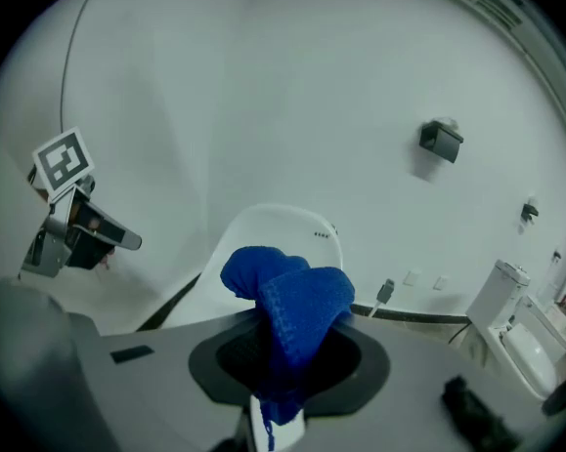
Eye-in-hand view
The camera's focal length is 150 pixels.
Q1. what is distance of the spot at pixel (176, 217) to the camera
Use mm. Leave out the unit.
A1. 665

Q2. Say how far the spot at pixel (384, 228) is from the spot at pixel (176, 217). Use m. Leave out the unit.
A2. 1.034

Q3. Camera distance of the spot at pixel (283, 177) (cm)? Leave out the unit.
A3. 68.8

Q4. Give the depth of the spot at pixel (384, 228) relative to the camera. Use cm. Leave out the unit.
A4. 62.3

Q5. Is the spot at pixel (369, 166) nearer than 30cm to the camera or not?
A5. no

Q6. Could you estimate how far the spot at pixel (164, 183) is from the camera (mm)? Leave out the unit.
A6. 566

